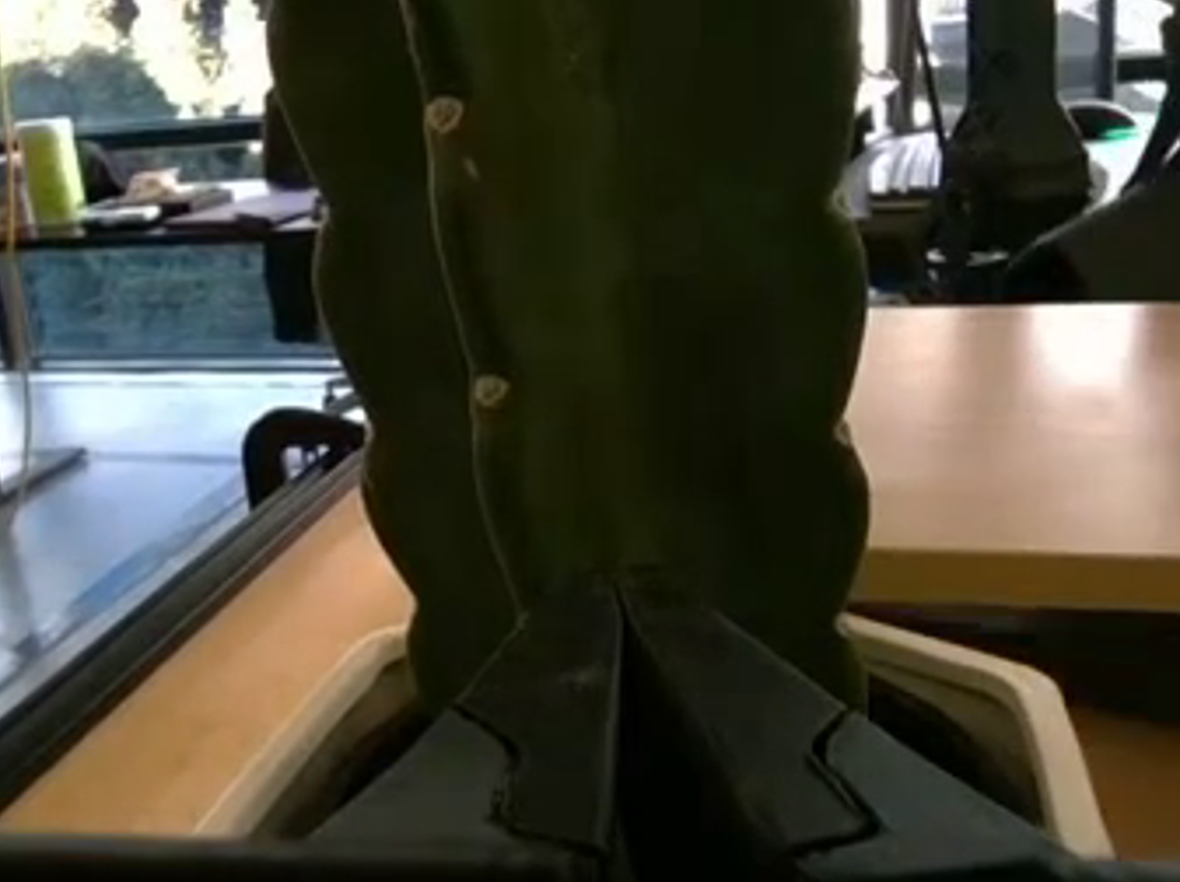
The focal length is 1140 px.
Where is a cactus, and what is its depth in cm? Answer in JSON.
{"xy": [565, 29], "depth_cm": 10.6}
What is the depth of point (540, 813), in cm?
6.0
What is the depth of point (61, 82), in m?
3.787
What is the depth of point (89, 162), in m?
2.469
